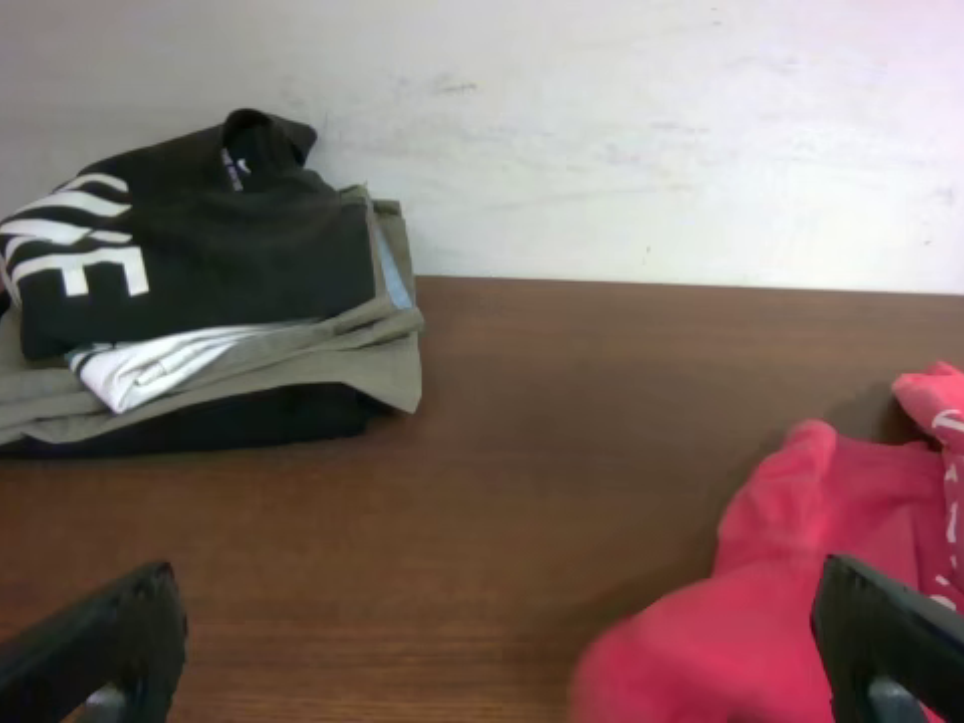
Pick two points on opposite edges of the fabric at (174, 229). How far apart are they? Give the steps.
Physical span ≈ 22.9 cm
Edge pixels: (1, 255), (362, 202)
Apparent span = √((362 - 1)² + (255 - 202)²) = 365 px
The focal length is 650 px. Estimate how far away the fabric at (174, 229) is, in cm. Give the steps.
Distance = focal length · physical span / apparent span = 650 · 22.9 / 365 = 40.8 cm
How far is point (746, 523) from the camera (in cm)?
34.4
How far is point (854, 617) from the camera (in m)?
0.085
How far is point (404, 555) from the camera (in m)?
0.326
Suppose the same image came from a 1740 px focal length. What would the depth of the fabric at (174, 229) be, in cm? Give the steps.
Distance = focal length · physical span / apparent span = 1740 · 22.9 / 365 = 109.2 cm
